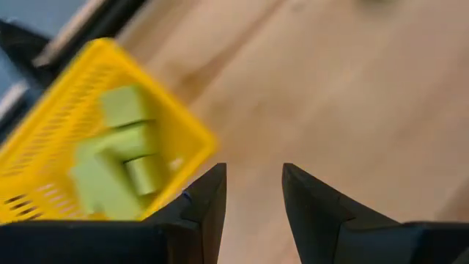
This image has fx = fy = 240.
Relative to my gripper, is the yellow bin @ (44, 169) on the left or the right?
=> left
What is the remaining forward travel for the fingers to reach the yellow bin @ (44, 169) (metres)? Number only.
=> 0.091
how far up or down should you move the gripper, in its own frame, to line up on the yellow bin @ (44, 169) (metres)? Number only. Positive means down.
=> 0.046
